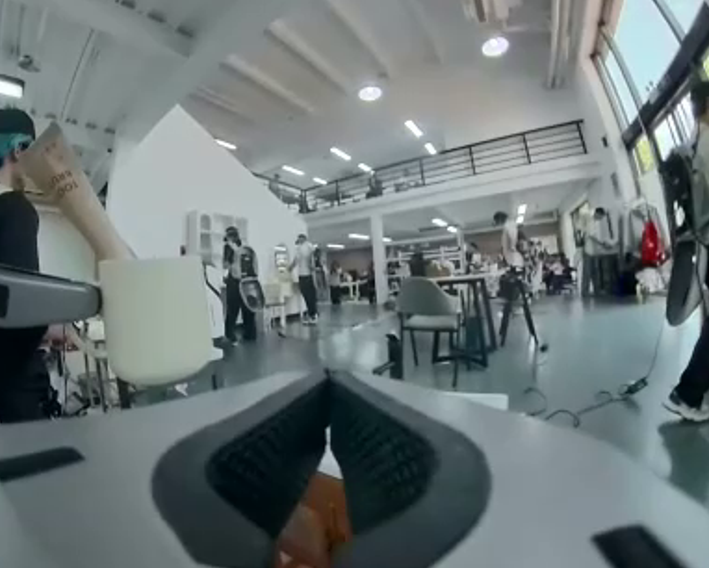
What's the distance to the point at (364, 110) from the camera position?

Approx. 7.07 m

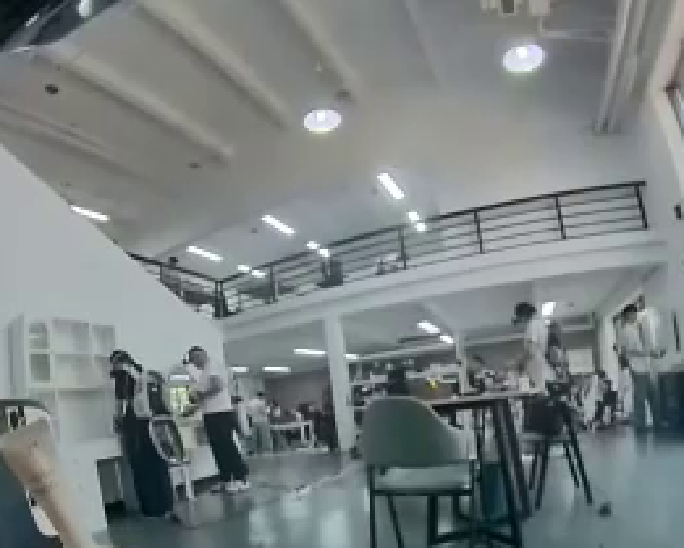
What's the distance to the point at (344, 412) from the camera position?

Approx. 6.29 m

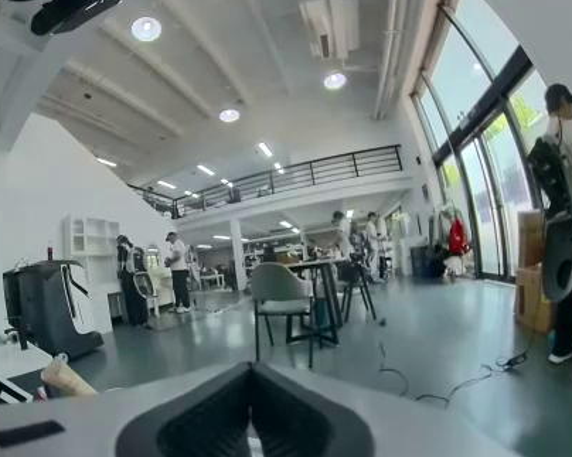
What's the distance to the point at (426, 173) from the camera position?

Approx. 4.66 m

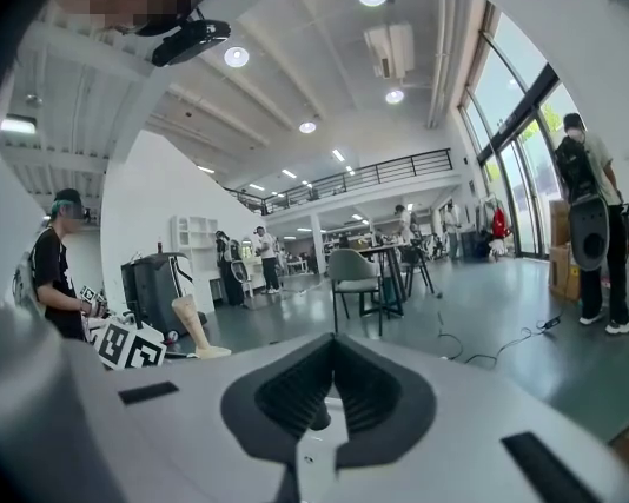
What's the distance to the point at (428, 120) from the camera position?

Approx. 4.53 m

